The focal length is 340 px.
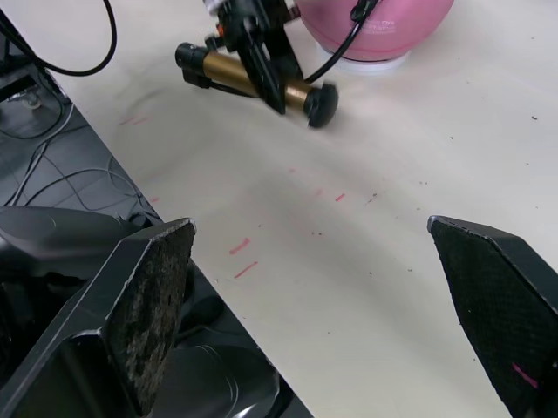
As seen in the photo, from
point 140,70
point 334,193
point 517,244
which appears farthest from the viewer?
point 140,70

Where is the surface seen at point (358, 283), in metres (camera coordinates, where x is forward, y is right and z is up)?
(0.261, 0.060, -0.058)

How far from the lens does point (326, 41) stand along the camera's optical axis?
1.145 feet

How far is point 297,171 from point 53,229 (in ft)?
0.962

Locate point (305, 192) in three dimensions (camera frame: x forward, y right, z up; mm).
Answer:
(306, 23, 14)

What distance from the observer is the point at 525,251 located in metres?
0.071

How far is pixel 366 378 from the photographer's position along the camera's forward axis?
0.227 meters

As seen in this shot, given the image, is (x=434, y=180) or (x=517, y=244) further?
(x=434, y=180)

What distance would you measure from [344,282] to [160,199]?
0.581ft

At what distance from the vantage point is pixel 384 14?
30.1 cm

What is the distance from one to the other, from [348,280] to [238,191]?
0.124m

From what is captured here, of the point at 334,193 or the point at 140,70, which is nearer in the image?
the point at 334,193

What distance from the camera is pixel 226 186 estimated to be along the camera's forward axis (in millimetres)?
314

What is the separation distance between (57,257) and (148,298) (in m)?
0.390

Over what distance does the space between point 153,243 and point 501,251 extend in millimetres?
73

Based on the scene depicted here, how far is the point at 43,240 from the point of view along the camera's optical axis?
1.229 feet

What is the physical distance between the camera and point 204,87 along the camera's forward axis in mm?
375

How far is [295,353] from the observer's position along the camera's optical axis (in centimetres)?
23.9

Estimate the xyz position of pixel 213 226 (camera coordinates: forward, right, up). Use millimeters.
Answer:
(293, -56, -17)

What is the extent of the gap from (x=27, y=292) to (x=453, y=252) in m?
0.396

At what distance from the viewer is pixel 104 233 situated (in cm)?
44.6

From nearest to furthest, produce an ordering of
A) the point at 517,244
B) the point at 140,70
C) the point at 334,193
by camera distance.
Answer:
the point at 517,244, the point at 334,193, the point at 140,70
